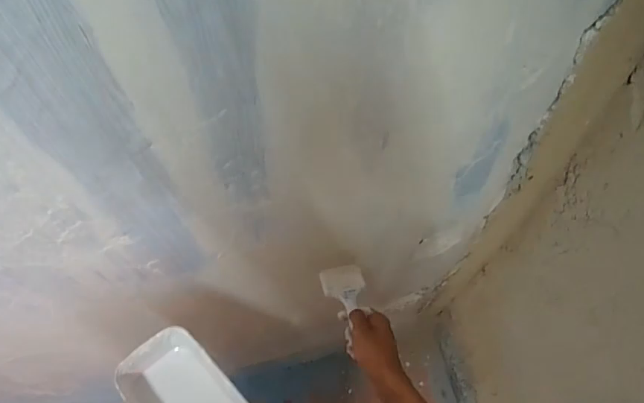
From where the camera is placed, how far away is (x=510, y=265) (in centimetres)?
98.8

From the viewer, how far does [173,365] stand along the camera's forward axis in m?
0.561

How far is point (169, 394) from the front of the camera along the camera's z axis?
1.755 feet

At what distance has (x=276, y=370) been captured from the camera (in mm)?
1509

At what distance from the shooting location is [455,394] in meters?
1.445

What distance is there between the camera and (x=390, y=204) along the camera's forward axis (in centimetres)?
65.4

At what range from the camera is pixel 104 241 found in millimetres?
499
